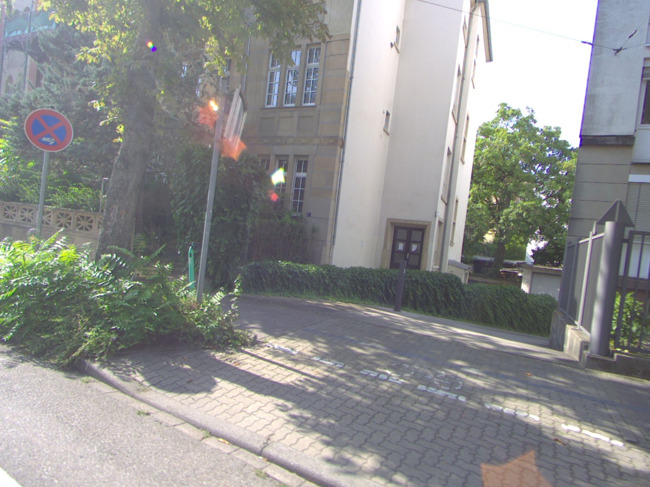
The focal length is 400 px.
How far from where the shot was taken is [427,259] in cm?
1880

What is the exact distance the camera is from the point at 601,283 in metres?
6.08

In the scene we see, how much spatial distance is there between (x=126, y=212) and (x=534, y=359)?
636 cm

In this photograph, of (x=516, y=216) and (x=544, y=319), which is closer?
(x=544, y=319)

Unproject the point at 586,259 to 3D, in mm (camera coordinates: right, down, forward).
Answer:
(5384, 315, 8390)

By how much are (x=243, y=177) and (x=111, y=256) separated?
3682 millimetres

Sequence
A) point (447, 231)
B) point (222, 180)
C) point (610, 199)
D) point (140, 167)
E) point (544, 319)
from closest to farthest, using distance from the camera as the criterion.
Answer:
point (140, 167)
point (222, 180)
point (610, 199)
point (544, 319)
point (447, 231)

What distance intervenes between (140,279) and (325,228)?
9808mm

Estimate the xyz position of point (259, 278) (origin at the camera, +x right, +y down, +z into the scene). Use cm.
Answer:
(-160, 82, 975)

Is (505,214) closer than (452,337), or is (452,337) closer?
(452,337)

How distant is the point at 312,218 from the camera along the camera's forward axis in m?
14.8

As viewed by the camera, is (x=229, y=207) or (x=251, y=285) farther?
(x=251, y=285)

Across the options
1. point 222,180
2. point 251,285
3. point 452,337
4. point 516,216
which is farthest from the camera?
point 516,216

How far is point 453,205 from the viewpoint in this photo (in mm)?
20898

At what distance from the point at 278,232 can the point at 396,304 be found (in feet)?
17.5

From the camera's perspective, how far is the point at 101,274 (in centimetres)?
498

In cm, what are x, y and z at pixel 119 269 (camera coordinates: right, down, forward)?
(-282, 34, 542)

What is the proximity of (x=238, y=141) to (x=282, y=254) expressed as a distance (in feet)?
27.3

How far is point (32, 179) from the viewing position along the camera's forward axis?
13.4m

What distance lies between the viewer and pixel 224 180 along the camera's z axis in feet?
27.3

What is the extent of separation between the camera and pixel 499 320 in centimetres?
1607

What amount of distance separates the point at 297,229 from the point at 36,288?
960 cm

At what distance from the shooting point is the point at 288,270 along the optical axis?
10.2 m
